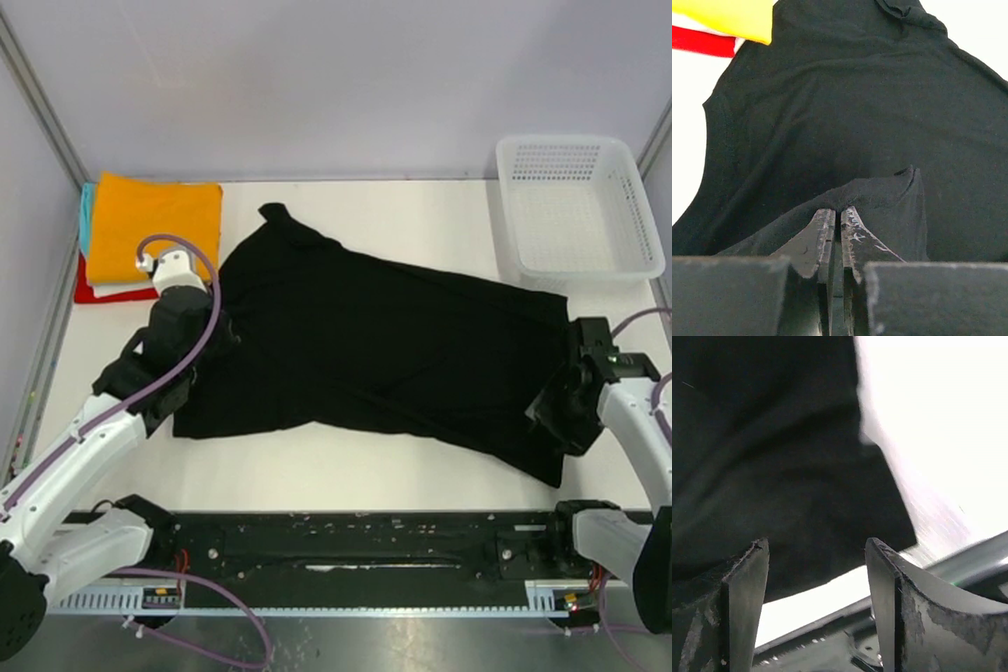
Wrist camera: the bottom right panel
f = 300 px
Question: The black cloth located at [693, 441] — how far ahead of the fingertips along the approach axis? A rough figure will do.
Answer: about 5 cm

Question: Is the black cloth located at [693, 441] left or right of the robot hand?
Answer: left

